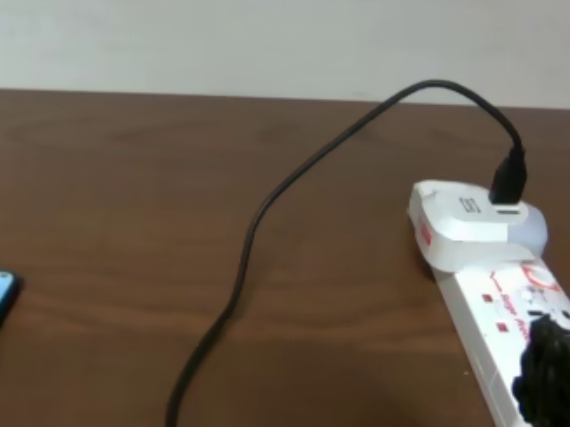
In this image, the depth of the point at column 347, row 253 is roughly 395 mm.
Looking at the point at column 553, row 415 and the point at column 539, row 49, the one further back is the point at column 539, row 49.
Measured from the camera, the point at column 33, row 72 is 583 mm away.
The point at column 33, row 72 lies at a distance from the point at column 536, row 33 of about 521 mm.
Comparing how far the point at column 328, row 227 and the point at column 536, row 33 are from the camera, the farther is the point at column 536, row 33.
